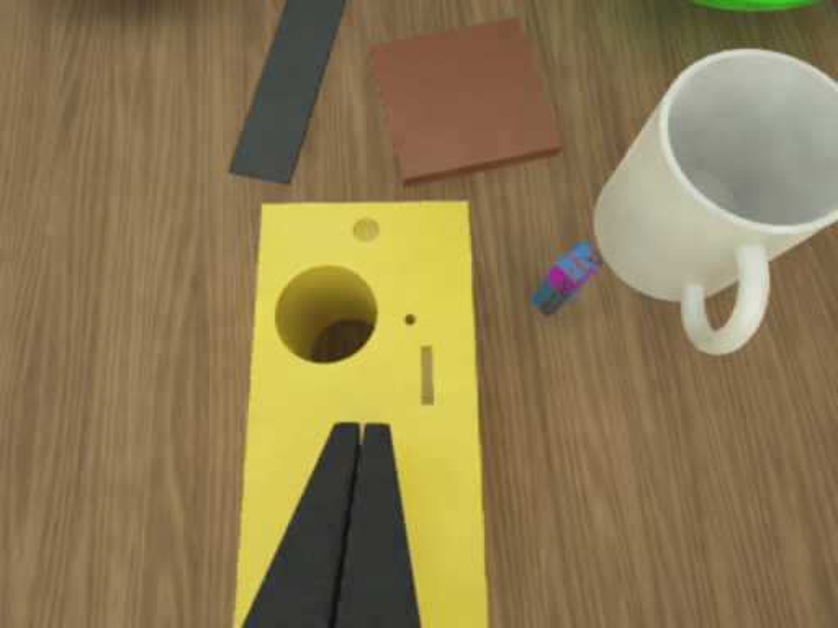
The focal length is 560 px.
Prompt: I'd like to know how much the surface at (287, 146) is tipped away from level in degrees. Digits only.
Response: 0

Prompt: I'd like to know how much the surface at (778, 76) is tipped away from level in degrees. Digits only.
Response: 90

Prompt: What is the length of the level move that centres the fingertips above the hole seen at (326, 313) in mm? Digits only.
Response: 52

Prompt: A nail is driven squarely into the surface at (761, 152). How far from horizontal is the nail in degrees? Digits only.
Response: 0

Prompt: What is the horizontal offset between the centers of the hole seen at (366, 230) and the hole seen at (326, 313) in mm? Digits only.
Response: 36

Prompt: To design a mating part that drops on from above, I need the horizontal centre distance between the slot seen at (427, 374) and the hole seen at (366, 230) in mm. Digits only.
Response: 60

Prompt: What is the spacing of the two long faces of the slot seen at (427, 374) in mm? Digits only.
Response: 4

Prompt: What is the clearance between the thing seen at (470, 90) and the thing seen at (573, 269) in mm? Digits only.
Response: 70

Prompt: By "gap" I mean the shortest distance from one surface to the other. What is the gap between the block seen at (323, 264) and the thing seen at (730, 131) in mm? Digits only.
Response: 76

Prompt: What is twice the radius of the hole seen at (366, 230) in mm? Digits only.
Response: 10

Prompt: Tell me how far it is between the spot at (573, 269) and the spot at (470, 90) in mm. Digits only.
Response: 134

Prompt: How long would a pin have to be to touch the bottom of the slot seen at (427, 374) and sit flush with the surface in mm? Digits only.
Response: 5

